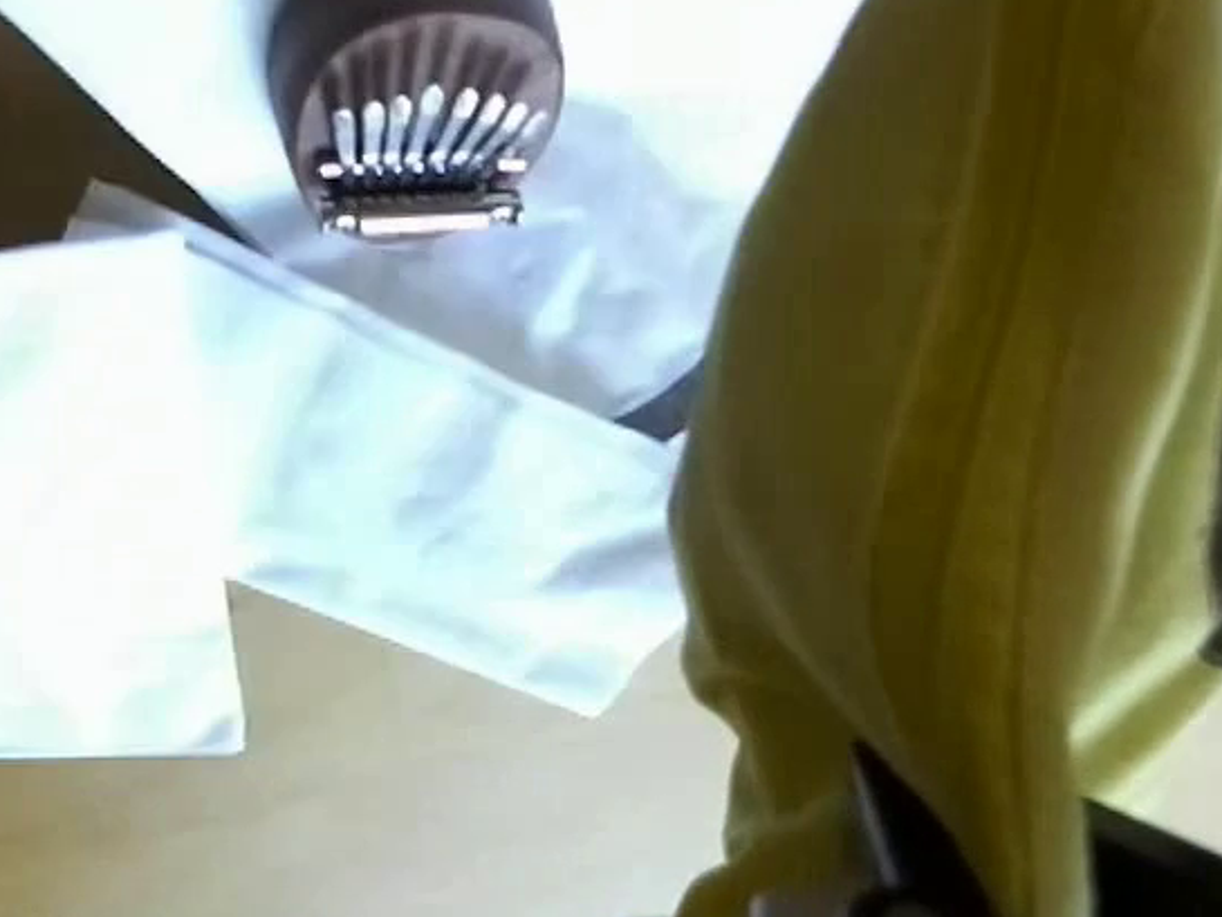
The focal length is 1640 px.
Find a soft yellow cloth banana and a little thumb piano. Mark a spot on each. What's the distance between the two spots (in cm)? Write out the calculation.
Soft yellow cloth banana: pixel (1005, 386), depth ≈ 13.5 cm
Little thumb piano: pixel (420, 86), depth ≈ 28.6 cm
Difference in the image plane ≈ 10.5 cm
Depth difference = 28.6 - 13.5 = 15.1 cm
Total distance = √(difference in the image plane² + depth difference²) = √(10.5² + 15.1²) = 18.4 cm
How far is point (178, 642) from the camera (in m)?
0.41
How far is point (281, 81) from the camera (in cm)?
28.4
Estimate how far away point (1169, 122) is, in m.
0.13
